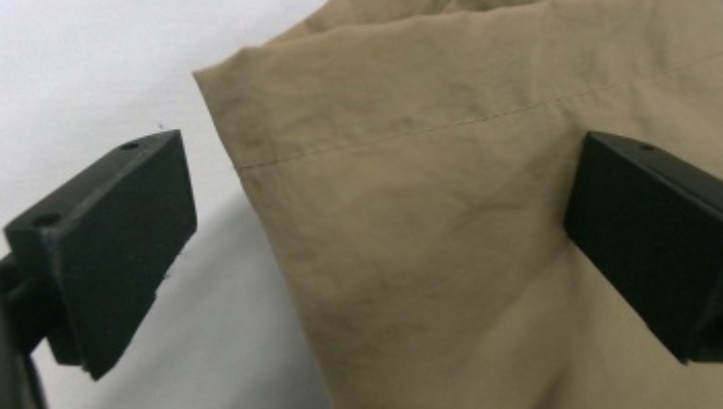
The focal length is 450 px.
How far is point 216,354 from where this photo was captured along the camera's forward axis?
0.405 ft

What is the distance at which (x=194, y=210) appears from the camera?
98mm

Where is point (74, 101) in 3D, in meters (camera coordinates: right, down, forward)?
(-0.088, -0.032, 0.132)

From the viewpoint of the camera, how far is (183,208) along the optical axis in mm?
93

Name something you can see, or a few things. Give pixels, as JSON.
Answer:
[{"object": "cloth", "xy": [487, 204]}]

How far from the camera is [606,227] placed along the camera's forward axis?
88 mm

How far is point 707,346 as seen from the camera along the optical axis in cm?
7.0

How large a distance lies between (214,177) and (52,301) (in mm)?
77

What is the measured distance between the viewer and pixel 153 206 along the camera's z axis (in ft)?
0.27

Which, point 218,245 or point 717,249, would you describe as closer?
point 717,249

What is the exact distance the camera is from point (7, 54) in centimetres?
13.2

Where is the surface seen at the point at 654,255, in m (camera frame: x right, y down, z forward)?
(0.050, 0.009, 0.077)

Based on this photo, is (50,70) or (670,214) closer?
(670,214)

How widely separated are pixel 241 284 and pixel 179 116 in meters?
0.06

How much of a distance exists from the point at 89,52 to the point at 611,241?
0.15 metres

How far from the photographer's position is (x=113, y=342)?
7.2 cm

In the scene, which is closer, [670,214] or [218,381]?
[670,214]

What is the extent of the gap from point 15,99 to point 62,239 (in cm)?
10.1
